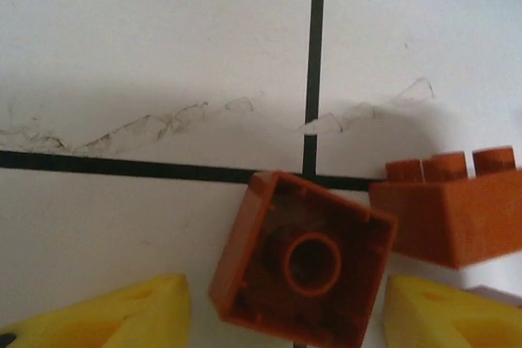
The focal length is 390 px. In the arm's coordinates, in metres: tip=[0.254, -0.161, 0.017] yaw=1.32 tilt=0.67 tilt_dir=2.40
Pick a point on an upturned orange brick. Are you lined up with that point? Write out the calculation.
Upturned orange brick: pixel (304, 273)
Where the gripper would land if lowered straight down: (285, 293)
Offset right in the picture: about 0.003 m
Offset up in the picture: about 0.006 m
Picture right, in the arm's axes = (cos(yaw), sin(yaw)) = (cos(1.32), sin(1.32)) = (0.248, 0.969)
Picture up, in the arm's axes = (-sin(yaw), cos(yaw)) = (-0.969, 0.248)
Move = offset right * picture right + offset up * picture up = 0.003 * (0.248, 0.969) + 0.006 * (-0.969, 0.248) = (-0.005, 0.004) m
Target = tip + move = (0.254, -0.161) + (-0.005, 0.004) = (0.249, -0.157) m
Length of the move = sqrt((-0.005)^2 + 0.004^2) = 0.006 m
Lined up (within 0.02 m)? 0.006 < 0.02, so yes
